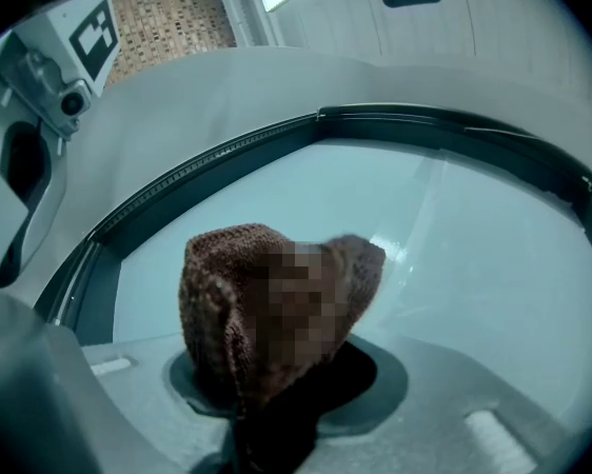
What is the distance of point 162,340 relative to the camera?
0.11 metres

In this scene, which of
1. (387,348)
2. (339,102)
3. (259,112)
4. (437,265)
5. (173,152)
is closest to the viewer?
(387,348)

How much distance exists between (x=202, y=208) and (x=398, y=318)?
385 mm

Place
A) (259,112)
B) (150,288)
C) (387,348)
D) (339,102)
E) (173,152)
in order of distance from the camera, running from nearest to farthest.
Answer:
(387,348) → (150,288) → (173,152) → (259,112) → (339,102)

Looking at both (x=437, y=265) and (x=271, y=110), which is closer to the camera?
(x=437, y=265)

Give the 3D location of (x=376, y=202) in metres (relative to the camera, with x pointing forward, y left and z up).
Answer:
(0.206, -0.111, 0.047)

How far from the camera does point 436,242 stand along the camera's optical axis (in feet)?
0.45

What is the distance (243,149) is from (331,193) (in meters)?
0.28

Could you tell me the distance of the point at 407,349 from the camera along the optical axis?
0.270 feet

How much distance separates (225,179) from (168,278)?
284 mm

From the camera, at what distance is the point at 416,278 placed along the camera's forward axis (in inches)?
4.61

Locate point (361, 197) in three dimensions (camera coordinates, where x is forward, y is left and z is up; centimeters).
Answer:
(22.2, -9.6, 5.8)

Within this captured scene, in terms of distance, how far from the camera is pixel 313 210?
22.2 cm

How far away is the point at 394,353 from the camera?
0.09 metres

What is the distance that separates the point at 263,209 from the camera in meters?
0.25

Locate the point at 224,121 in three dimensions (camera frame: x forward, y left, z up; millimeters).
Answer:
(380, 204, 336)

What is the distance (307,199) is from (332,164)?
0.15 meters

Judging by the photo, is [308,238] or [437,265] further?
[308,238]

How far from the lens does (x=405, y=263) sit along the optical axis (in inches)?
5.12

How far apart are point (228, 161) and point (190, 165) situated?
94 mm

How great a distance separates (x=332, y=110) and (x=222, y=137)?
1.246 ft

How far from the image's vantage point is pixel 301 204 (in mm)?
240
